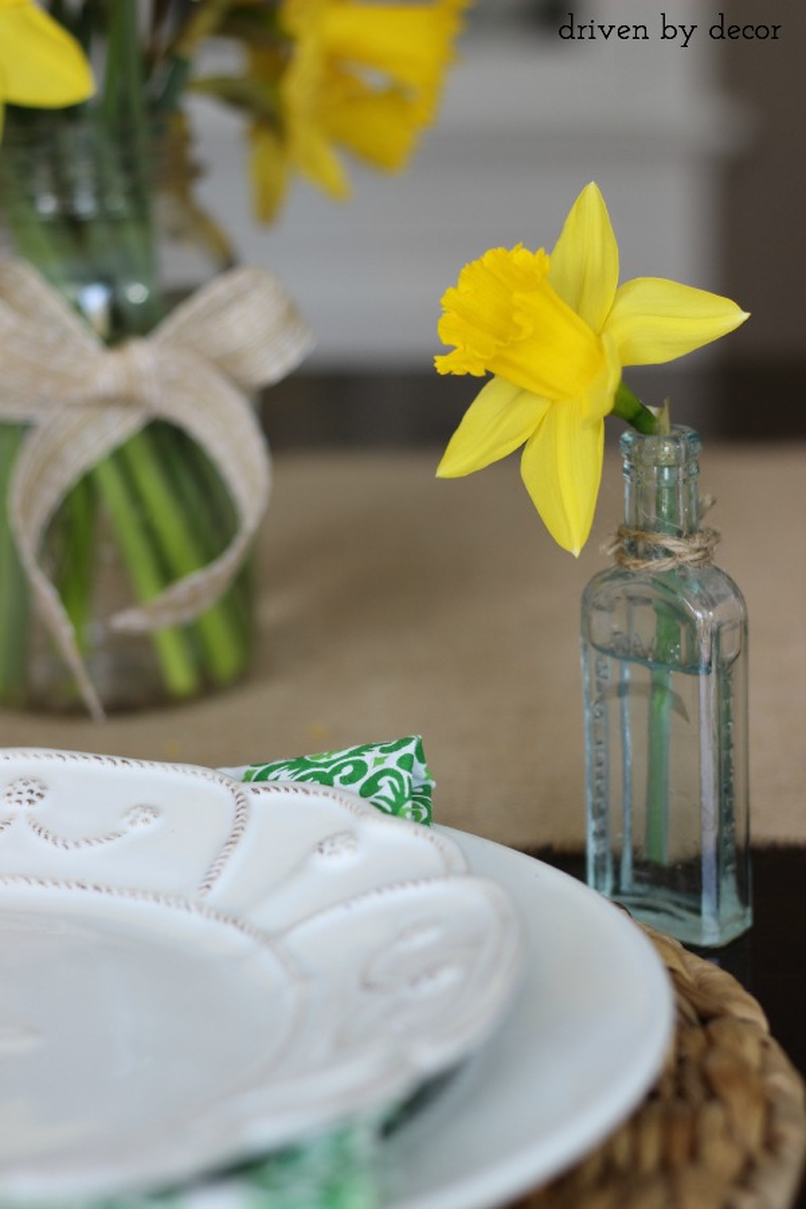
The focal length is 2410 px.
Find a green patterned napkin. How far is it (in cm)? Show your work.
Pixel: (366, 775)
Endpoints: (231, 770), (433, 783)
Size in the image = sqrt((433 - 231)^2 + (783 - 770)^2) = 202 px
True size: about 4.7 cm
Depth = focal length * true size / size in the image = 2410 * 4.7 / 202 = 56.1 cm
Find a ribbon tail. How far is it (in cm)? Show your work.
Pixel: (40, 503)
Endpoints: (67, 409), (92, 715)
Size in the image = sqrt((92 - 67)^2 + (715 - 409)^2) = 307 px
True size: about 9.8 cm
Depth = focal length * true size / size in the image = 2410 * 9.8 / 307 = 76.9 cm
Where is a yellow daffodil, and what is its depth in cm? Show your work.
Pixel: (562, 356)
Endpoints: (527, 488), (602, 198)
Size in the image = sqrt((602 - 527)^2 + (488 - 198)^2) = 300 px
True size: about 6.9 cm
Depth = focal length * true size / size in the image = 2410 * 6.9 / 300 = 55.4 cm
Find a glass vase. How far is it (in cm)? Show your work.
Pixel: (666, 709)
Endpoints: (654, 435), (679, 939)
Size in the image = sqrt((679 - 654)^2 + (939 - 435)^2) = 505 px
True size: about 12.4 cm
Depth = focal length * true size / size in the image = 2410 * 12.4 / 505 = 59.2 cm
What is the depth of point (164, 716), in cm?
80.2
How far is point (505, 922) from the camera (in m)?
0.460
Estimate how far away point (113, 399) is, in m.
0.778
